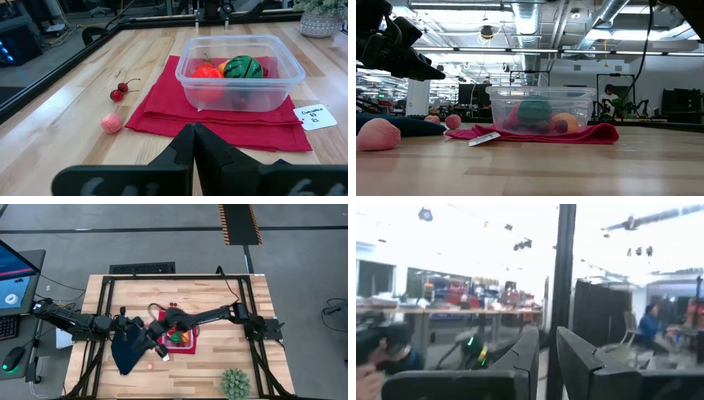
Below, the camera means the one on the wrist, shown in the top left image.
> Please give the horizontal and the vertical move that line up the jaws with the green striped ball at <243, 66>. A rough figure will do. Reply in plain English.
Needs 9 centimeters right and 1 centimeter up to point at the green striped ball at <243, 66>.
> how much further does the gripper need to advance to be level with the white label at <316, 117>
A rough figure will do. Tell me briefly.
Still 13 centimeters.
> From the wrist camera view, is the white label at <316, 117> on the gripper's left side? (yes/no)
no
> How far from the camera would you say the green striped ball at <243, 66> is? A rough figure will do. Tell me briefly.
27 centimeters.
